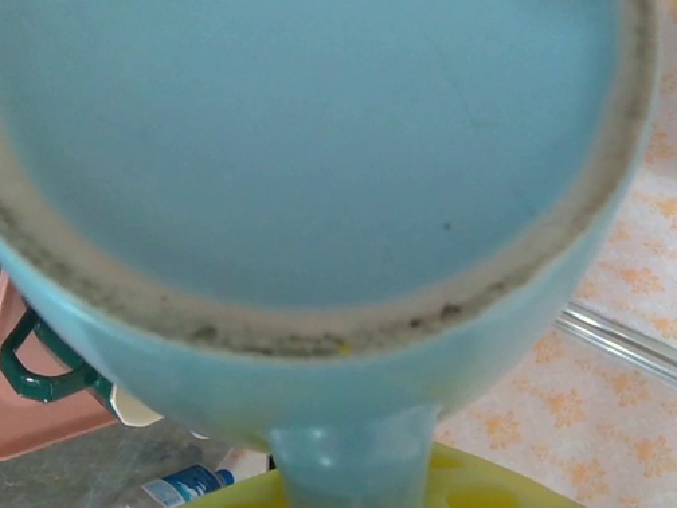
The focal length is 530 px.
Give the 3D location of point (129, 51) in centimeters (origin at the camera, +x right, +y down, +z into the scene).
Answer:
(-2.5, -2.4, 6.5)

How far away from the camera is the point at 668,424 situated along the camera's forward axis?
2.258 feet

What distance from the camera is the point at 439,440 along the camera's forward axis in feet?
2.415

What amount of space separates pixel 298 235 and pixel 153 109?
0.92 inches

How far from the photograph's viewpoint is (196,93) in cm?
6.3

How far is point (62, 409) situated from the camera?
417mm

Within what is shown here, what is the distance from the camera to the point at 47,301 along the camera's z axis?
5.5 centimetres

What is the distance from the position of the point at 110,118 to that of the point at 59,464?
476mm

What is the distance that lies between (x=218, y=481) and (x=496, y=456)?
0.372 meters

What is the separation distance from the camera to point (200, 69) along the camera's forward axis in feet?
0.212

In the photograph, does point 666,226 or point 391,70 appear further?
point 666,226

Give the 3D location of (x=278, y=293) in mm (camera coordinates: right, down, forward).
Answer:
(-6, 4, 54)

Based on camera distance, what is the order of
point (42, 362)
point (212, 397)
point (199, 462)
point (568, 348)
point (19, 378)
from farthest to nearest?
point (568, 348), point (199, 462), point (42, 362), point (19, 378), point (212, 397)

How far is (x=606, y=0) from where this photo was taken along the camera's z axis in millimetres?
67

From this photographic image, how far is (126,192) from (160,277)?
0.036ft

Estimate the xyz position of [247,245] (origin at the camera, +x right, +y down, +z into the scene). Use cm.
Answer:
(-1.0, -0.1, 5.6)

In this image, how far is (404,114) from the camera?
63 millimetres

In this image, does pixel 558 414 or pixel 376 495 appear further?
pixel 558 414

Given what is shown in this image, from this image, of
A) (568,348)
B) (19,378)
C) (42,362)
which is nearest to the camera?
(19,378)

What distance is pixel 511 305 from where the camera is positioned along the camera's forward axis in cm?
5.4

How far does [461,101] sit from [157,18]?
3.9cm

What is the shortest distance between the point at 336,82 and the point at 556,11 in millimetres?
30
